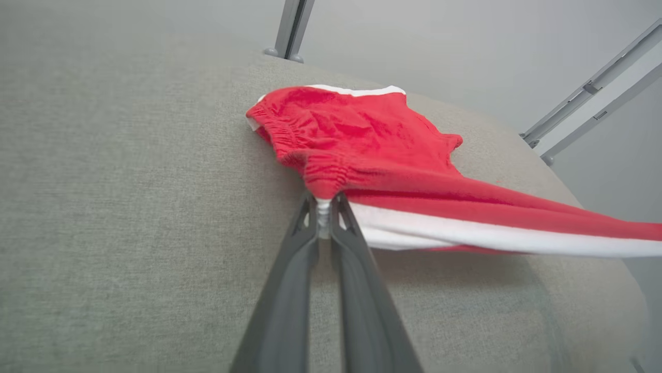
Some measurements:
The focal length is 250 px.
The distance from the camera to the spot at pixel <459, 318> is 21.7 centimetres.
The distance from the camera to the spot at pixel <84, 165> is 17.5 centimetres.
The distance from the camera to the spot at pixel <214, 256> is 17.2 centimetres.
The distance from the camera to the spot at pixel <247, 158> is 22.8 centimetres.
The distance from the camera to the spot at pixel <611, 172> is 78.2 centimetres.
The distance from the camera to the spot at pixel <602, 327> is 28.2 centimetres.
